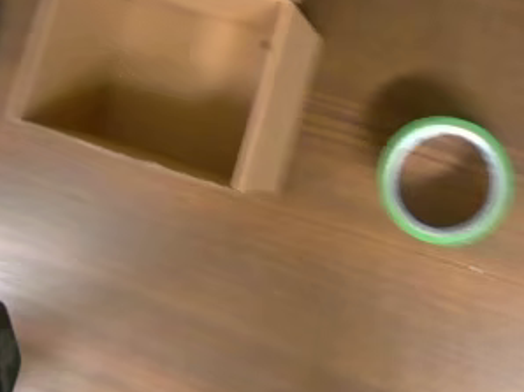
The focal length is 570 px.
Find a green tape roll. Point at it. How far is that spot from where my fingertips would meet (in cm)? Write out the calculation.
Where the fingertips would meet: at (295, 334), depth ≈ 9.5 cm
Green tape roll: at (421, 130), depth ≈ 40.6 cm
Ahead = object depth - fingertip depth = 40.6 - 9.5 = 31.1 cm
Right of the fingertips ≈ 8.8 cm
Down from the fingertips ≈ -3.0 cm
Straight-line distance = √(ahead² + right² + down²) = √(31.1² + 8.8² + (-3.0)²) = 32.5 cm
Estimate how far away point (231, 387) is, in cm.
47.2
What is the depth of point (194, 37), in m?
0.510
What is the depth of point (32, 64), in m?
0.435
